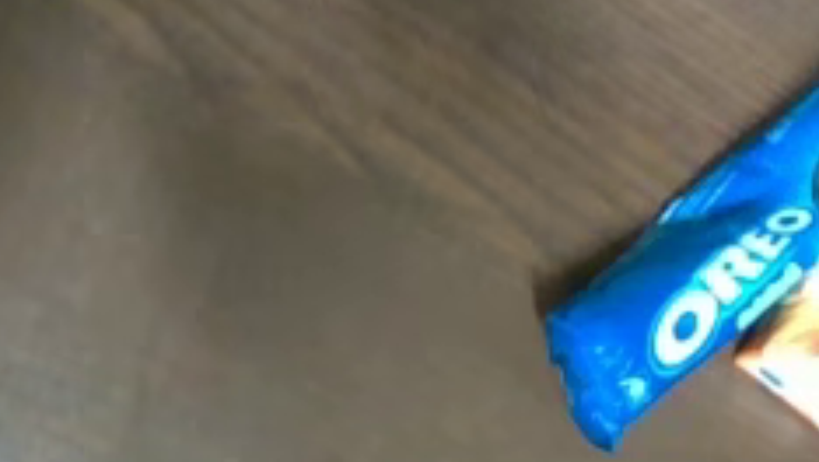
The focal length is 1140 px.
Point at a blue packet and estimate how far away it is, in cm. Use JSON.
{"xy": [747, 229], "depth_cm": 41.4}
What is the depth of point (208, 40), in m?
0.412
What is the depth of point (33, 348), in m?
0.384
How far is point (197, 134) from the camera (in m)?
0.407
